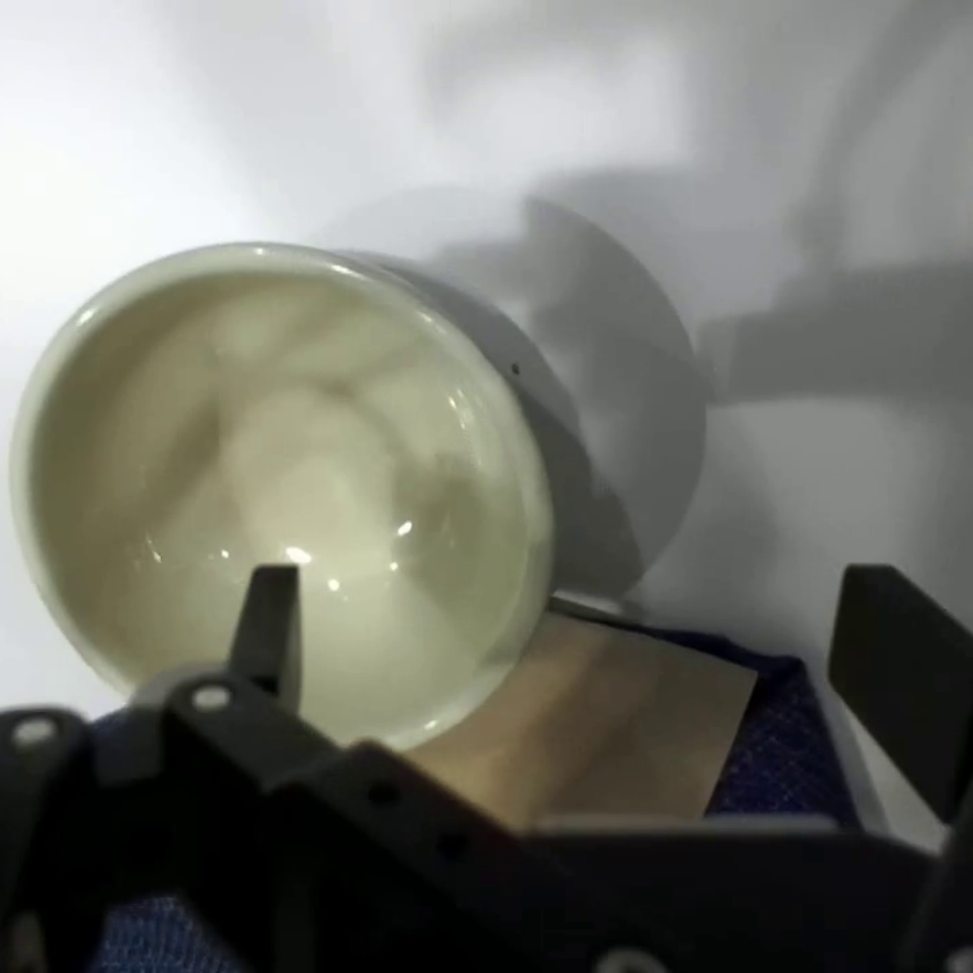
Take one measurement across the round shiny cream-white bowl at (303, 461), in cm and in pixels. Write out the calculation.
Real size: about 12.4 cm
Edges: (13, 427), (553, 544)
Size in pixels = sqrt((553 - 13)^2 + (544 - 427)^2) = 553 px
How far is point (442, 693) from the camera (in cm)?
23.9
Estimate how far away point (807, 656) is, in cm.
28.3
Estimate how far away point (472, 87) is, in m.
0.241
